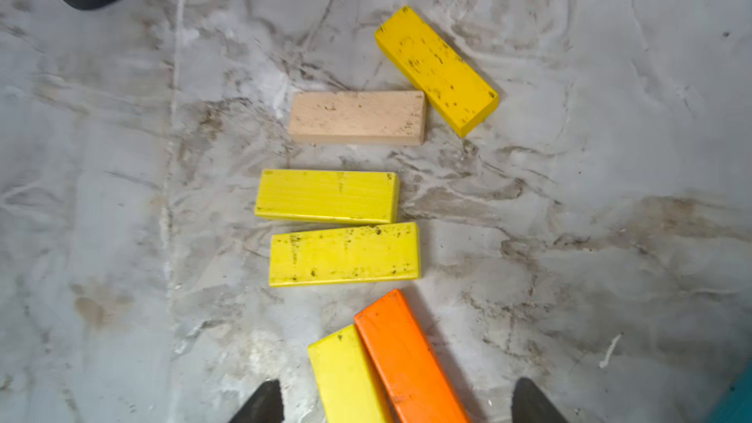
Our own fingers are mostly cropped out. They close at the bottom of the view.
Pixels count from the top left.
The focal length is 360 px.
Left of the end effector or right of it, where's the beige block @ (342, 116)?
Left
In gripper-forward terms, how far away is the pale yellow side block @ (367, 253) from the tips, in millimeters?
106 millimeters
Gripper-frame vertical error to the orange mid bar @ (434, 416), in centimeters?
Down 8.3 centimeters
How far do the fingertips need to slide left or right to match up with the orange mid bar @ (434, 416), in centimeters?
Right 1.8 centimeters
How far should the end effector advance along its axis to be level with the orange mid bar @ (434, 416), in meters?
0.051 meters
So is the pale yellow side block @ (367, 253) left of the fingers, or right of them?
Left
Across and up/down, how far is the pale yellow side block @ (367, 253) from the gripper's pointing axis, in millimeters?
Left 18 millimeters, down 30 millimeters
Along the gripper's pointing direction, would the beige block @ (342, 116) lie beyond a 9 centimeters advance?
Yep
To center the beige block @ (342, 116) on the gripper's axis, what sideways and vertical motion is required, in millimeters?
Left 37 millimeters, up 29 millimeters
